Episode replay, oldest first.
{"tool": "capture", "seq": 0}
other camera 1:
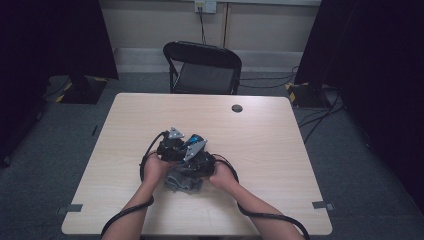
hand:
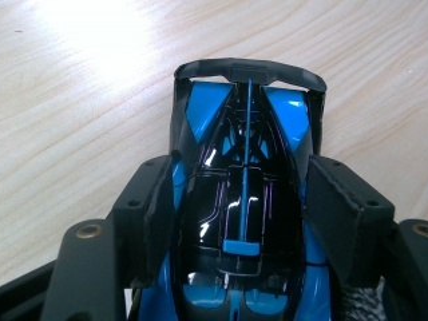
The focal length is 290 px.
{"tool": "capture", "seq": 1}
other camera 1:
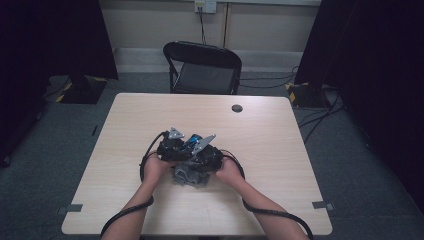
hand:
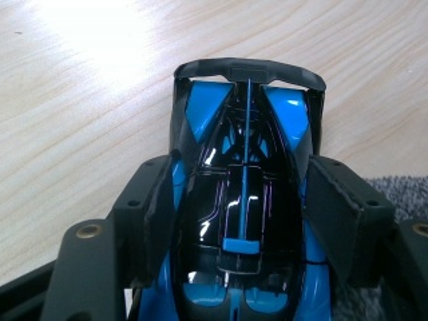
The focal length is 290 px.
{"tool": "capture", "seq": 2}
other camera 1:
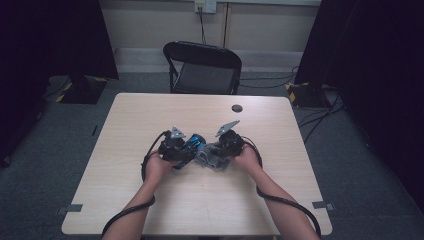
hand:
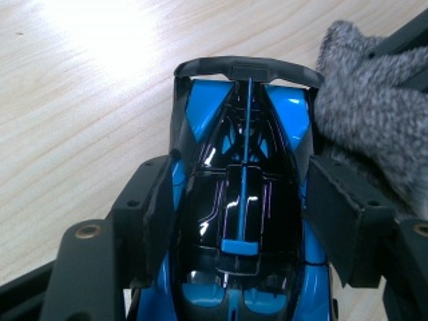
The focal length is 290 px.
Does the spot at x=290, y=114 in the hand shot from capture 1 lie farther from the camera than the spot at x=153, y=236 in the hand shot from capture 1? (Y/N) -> Y
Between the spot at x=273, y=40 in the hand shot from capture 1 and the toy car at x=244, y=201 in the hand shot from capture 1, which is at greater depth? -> Looks like the spot at x=273, y=40 in the hand shot from capture 1.
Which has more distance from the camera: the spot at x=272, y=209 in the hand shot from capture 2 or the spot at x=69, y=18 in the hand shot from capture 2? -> The spot at x=69, y=18 in the hand shot from capture 2 sits farther back.
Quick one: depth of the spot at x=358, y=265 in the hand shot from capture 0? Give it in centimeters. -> Roughly 6.8 cm from the viewpoint.
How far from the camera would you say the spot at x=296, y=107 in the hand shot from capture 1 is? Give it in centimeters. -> 11.6 cm from the camera.
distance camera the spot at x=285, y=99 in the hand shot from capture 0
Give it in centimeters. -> About 11.8 cm from the camera.
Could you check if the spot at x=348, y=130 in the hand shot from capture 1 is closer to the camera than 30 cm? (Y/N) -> Y
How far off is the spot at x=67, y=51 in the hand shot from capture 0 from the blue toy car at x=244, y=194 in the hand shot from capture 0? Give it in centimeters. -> Around 16.2 cm.
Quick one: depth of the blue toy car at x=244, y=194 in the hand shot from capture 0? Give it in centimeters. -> 8.7 cm from the camera.
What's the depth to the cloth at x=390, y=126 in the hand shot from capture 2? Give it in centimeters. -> Close to 10.6 cm.
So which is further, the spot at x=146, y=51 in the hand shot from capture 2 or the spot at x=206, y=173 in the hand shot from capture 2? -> The spot at x=146, y=51 in the hand shot from capture 2.
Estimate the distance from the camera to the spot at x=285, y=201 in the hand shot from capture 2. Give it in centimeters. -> It's roughly 9.0 cm from the lens.
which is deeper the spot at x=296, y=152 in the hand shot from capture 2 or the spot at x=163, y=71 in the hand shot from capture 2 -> The spot at x=163, y=71 in the hand shot from capture 2.
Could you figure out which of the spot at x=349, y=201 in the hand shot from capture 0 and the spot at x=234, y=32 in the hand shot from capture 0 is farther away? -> That would be the spot at x=234, y=32 in the hand shot from capture 0.
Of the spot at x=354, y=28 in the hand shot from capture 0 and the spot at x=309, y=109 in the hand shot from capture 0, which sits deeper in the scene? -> My answer is the spot at x=354, y=28 in the hand shot from capture 0.
